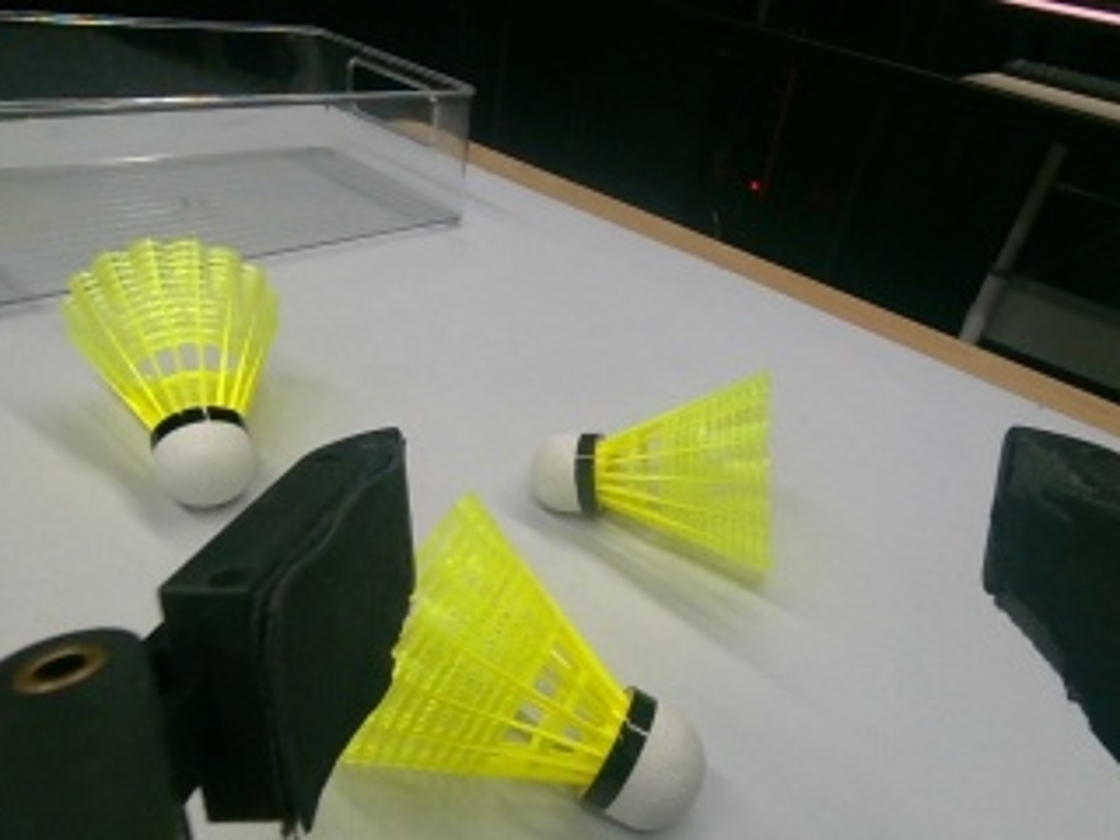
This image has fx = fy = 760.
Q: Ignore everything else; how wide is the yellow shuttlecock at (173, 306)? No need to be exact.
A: Roughly 6 centimetres
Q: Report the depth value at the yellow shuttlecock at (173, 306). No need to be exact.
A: Roughly 24 centimetres
